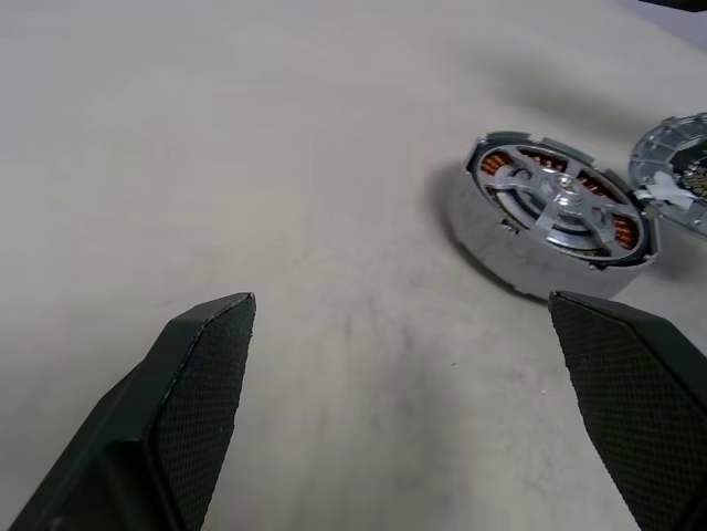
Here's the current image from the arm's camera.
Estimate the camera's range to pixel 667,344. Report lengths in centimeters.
6.9 cm or so.
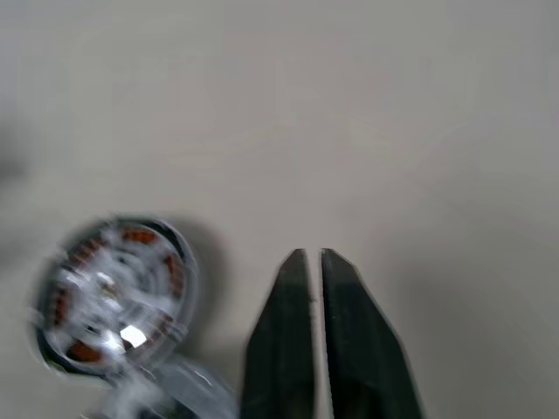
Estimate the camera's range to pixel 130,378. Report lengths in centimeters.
14.3 cm or so.
